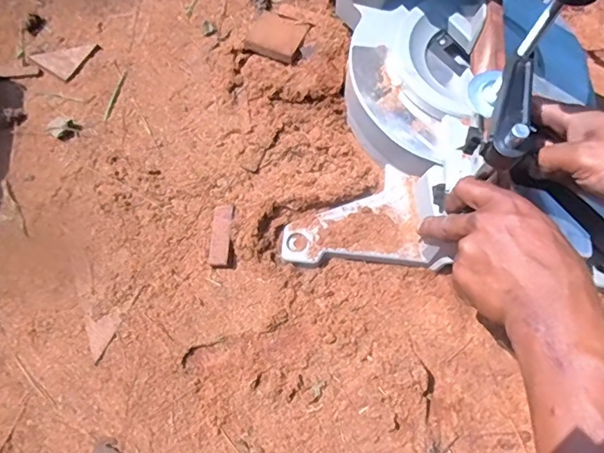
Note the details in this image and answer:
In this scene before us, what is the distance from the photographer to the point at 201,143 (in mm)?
557

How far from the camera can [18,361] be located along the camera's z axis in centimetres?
47.6

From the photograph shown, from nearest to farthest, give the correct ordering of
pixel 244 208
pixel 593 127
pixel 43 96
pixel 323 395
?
pixel 593 127
pixel 323 395
pixel 244 208
pixel 43 96

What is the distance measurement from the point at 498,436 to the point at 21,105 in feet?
2.08

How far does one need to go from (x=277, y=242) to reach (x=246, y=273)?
49mm

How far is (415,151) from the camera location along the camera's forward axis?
1.601 ft

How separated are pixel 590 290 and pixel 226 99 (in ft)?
1.39

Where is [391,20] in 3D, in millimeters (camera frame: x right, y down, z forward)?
(100, -231, 541)

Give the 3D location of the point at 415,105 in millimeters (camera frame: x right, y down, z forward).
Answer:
(118, -125, 499)

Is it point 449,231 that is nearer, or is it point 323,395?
point 449,231

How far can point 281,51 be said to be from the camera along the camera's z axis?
57.6 centimetres

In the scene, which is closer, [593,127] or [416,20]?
[593,127]

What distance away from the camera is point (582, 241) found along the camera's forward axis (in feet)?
1.48

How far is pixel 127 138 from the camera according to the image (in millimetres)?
555

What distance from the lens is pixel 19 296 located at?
49.8 cm

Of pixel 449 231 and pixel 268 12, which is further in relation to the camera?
pixel 268 12

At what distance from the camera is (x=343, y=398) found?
46.3cm

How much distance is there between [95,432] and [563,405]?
398 mm

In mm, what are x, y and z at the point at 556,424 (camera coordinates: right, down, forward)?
(148, 115, 280)

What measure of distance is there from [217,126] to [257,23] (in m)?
0.14

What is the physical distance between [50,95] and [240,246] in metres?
0.31

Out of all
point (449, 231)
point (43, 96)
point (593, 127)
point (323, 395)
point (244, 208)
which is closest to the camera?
point (593, 127)

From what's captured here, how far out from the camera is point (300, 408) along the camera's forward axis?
459 millimetres
